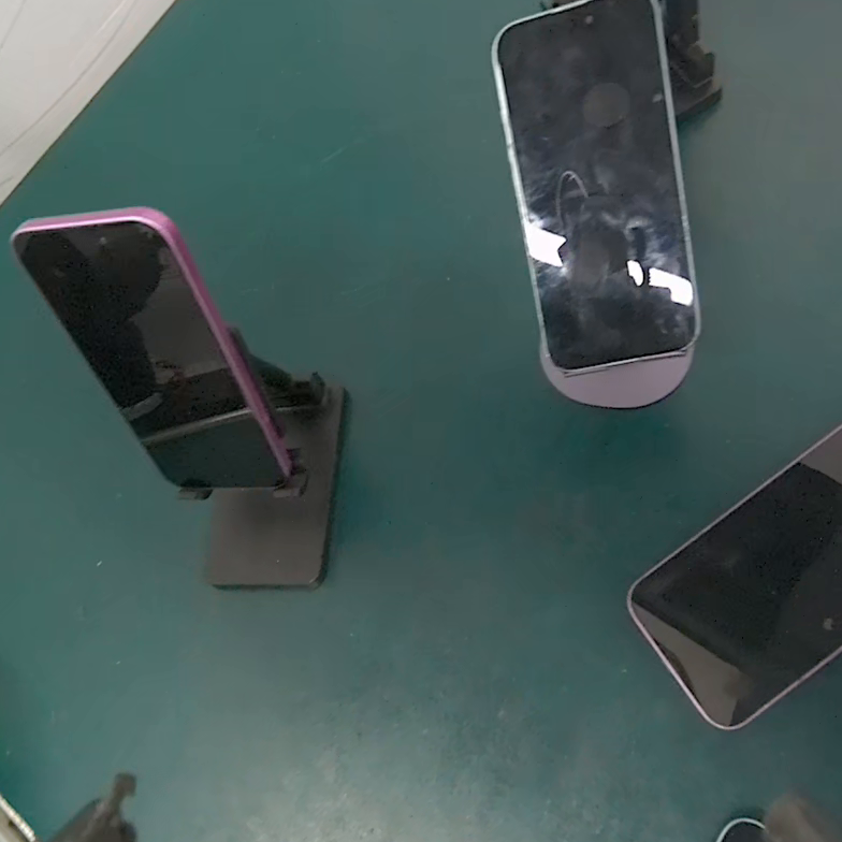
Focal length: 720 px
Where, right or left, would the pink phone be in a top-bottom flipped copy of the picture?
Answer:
left
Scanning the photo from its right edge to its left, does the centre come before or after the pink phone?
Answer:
before
